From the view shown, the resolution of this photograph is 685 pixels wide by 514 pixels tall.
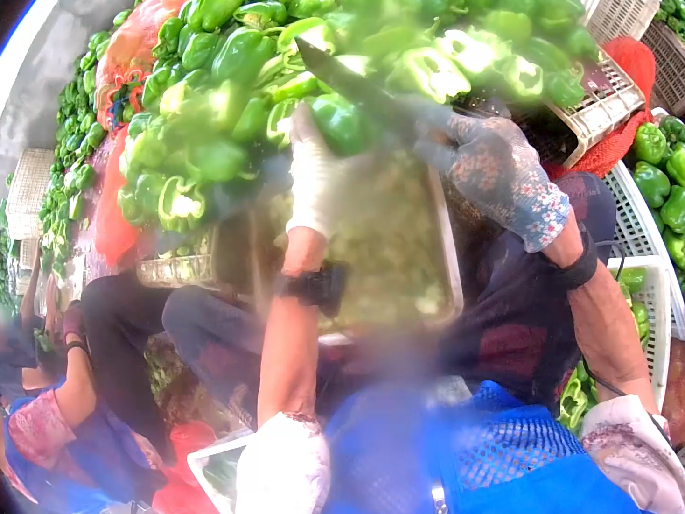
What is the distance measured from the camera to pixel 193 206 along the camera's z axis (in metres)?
0.429

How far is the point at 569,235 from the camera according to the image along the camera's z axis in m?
0.165

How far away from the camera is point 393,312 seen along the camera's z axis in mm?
515

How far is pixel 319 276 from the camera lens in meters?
0.305

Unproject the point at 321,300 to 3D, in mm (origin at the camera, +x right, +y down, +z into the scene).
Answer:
(-23, 47, 306)

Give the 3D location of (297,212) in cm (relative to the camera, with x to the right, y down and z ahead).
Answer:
(-4.9, -4.8, 30.8)

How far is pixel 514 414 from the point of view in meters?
0.269

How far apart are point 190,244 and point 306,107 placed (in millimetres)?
341

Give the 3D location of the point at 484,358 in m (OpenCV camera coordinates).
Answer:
(0.162, 0.118, 0.289)

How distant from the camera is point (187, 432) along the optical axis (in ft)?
2.415

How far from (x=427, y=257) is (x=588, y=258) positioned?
406 mm

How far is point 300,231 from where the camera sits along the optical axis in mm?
301

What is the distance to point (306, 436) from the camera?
204 millimetres

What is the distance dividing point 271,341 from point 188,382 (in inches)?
34.37

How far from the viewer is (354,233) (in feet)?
1.828
